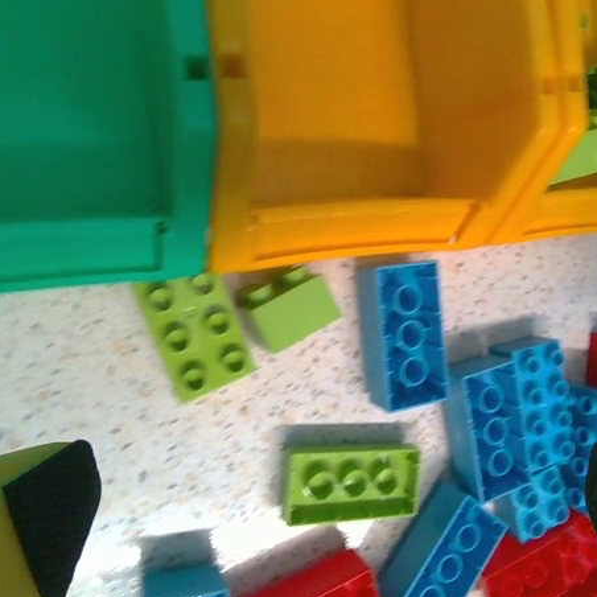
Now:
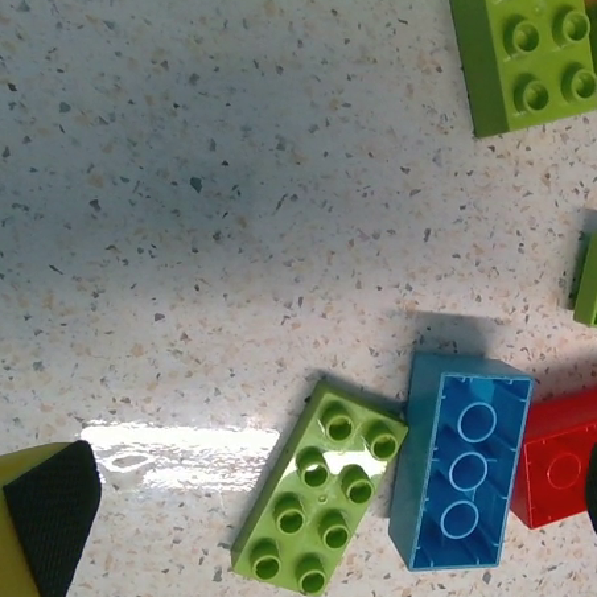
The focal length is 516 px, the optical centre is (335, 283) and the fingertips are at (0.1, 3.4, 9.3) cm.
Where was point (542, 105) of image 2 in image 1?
[202, 383]
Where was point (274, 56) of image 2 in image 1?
out of view
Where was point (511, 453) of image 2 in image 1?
out of view
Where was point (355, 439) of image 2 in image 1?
out of view
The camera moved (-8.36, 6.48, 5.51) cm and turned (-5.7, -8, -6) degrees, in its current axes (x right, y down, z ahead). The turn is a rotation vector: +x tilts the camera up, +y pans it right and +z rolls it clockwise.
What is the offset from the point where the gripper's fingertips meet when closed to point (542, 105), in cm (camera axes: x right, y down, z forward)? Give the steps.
In image 1: (202, 383)
Lens distortion: small
Without the rotation = (202, 383) rotated by (5.7, 8, 6) degrees = (271, 319)
Shift in x = 271 - 542 = -271 px
Pixels from centre = 271 - 335 = -64 px
Depth = (focal length * move right - pixels from centre * move ahead) / shift = (516 * (-8.36) - (-64) * 5.51) / (-271) = (-4313.76 - (-352.64)) / (-271) = -3961.12 / (-271) = 14.6 cm
Right of the camera = (x - centre x) * depth / focal length = (542 - 335) * 14.6 / 516 = 5.9 cm
Down from the camera = (y - centre y) * depth / focal length = (105 - 283) * 14.6 / 516 = -5.0 cm
Offset = (right, down, depth) - fingertips = (5.9, -5.0, 14.6) - (0.1, 3.4, 9.3) = (5.8, -8.4, 5.3) cm
Would closing now pinch that exact spot? no
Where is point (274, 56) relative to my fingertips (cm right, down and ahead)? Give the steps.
In image 1: out of view, so can't triangulate
Estimated depth ~ 14.6 cm
Right of the camera = (x - centre x) * depth / focal length = (274 - 335) * 14.6 / 516 = -1.7 cm
Down from the camera = (y - centre y) * depth / focal length = (56 - 283) * 14.6 / 516 = -6.4 cm
Offset = (right, down, depth) - fingertips = (-1.7, -6.4, 14.6) - (0.1, 3.4, 9.3) = (-1.8, -9.8, 5.3) cm
Would closing now pinch that exact spot? no
